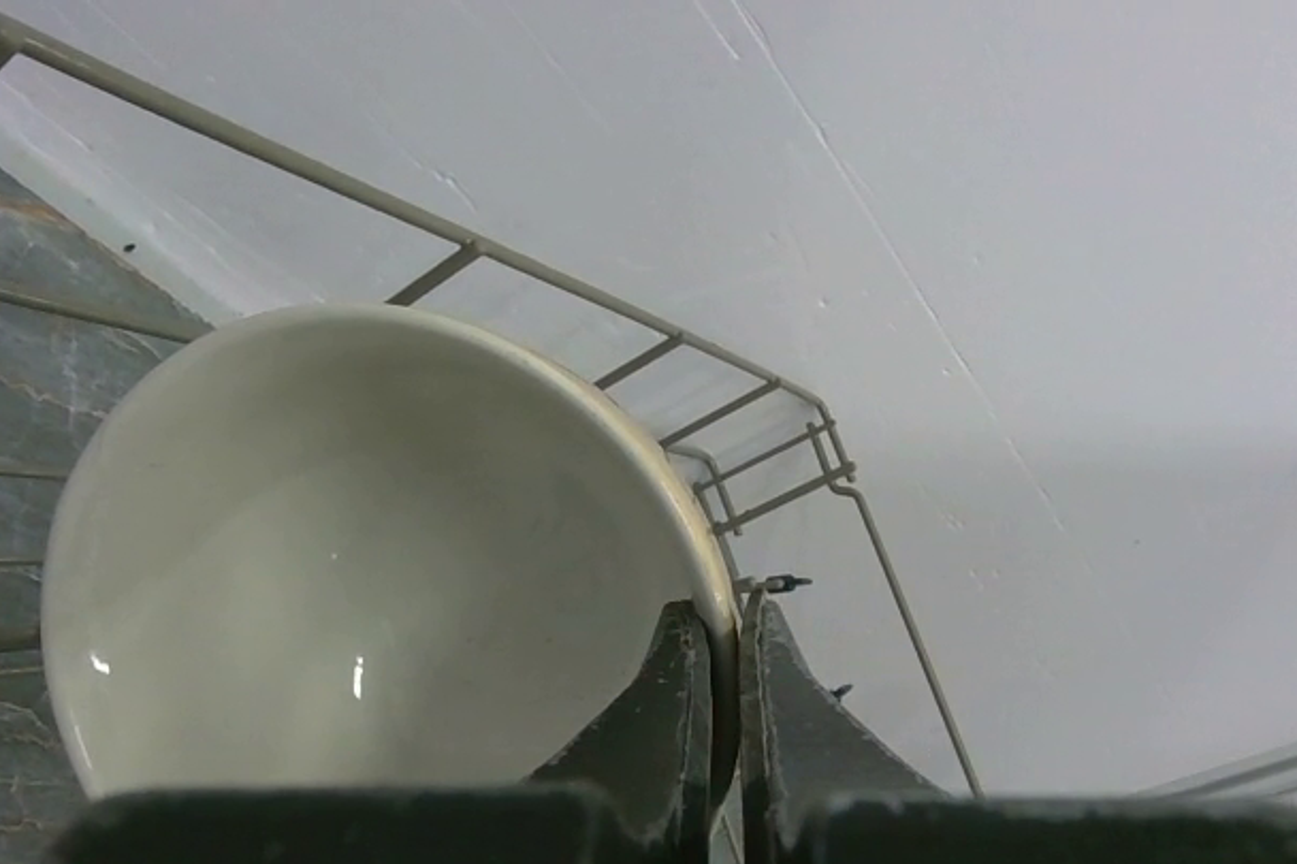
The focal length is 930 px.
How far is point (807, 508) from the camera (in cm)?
52.3
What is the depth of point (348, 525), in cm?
17.1
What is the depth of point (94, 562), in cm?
15.0
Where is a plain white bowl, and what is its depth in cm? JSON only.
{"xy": [376, 545], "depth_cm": 17.3}
